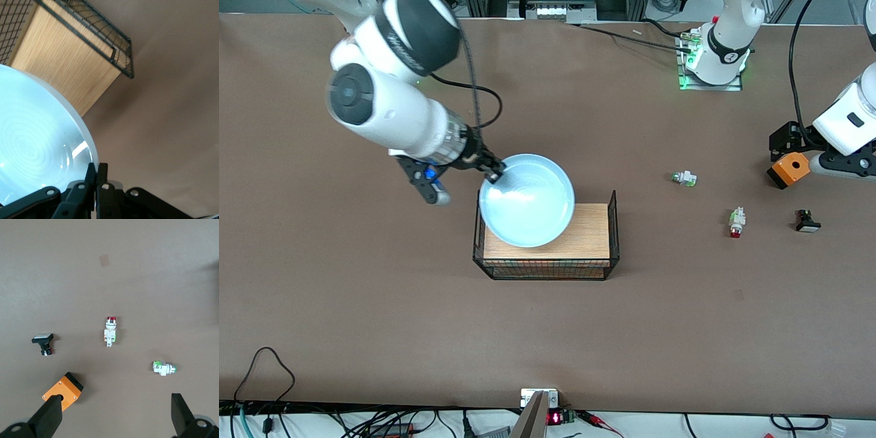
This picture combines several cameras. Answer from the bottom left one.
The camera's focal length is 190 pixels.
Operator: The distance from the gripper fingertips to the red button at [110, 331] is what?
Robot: About 13.8in
